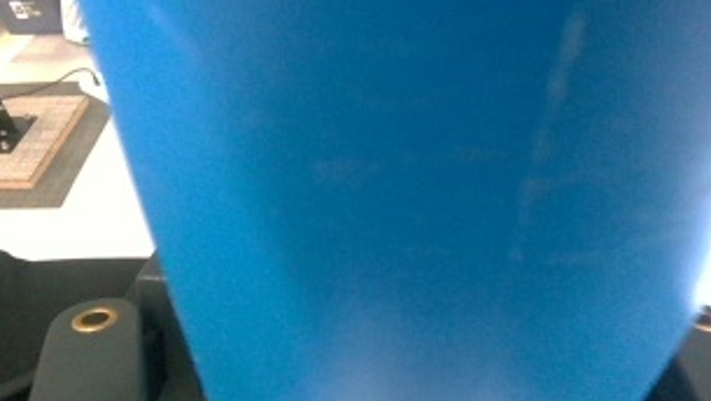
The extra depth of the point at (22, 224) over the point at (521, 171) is 1356 millimetres.
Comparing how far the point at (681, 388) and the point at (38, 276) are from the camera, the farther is the point at (38, 276).
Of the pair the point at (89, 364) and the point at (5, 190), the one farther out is the point at (5, 190).
